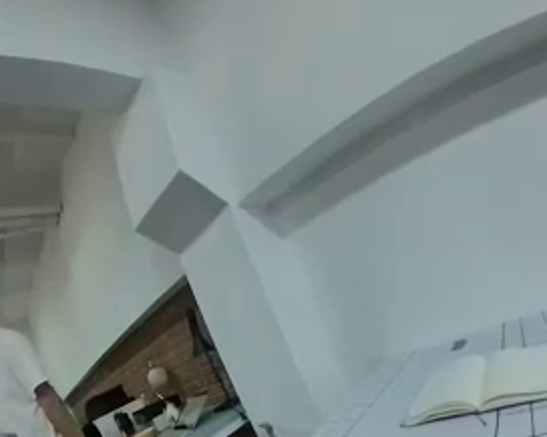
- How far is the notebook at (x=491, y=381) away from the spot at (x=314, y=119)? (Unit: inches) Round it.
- ~33 inches
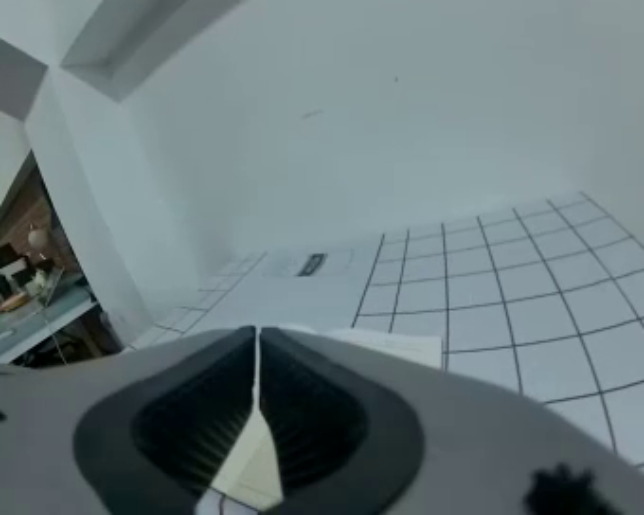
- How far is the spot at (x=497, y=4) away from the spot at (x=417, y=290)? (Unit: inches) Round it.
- ~19 inches
